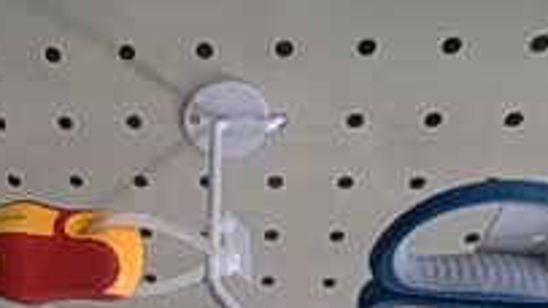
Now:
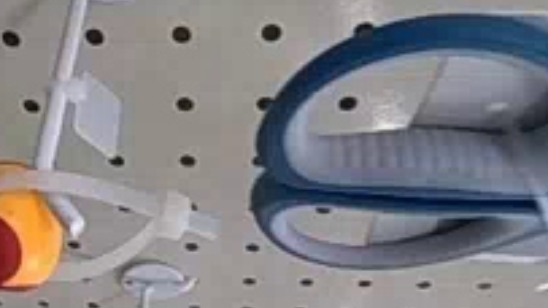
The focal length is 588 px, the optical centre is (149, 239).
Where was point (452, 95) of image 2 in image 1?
[506, 230]
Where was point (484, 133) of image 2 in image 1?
[531, 257]
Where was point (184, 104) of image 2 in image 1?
[271, 234]
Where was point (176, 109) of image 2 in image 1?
[264, 238]
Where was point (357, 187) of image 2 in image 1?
[442, 292]
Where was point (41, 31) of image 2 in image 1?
[168, 177]
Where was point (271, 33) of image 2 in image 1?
[345, 183]
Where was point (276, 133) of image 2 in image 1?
[387, 254]
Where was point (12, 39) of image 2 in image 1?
[140, 181]
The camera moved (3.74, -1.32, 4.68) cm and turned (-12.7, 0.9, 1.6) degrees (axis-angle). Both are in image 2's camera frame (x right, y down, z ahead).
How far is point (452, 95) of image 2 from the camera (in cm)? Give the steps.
In image 1: (506, 230)
Lens distortion: small
With the camera's turn undone = (506, 230) rotated by (12.7, -0.9, -1.6) degrees = (502, 88)
Parallax in x = 502 - 452 = 50 px
Pixels from centre = 502 - 149 = 353 px
Depth = (focal length * move right - pixels from centre * move ahead) / parallax = (588 * 3.74 - 353 * 4.68) / 50 = (2199.12 - 1652.04) / 50 = 547.08 / 50 = 10.9 cm
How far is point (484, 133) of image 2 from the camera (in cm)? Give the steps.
In image 1: (531, 257)
Lens distortion: small
With the camera's turn undone = (531, 257) rotated by (12.7, -0.9, -1.6) degrees = (524, 115)
Parallax in x = 524 - 484 = 40 px
Pixels from centre = 524 - 149 = 375 px
Depth = (focal length * move right - pixels from centre * move ahead) / parallax = (588 * 3.74 - 375 * 4.68) / 40 = (2199.12 - 1755) / 40 = 444.12 / 40 = 11.1 cm
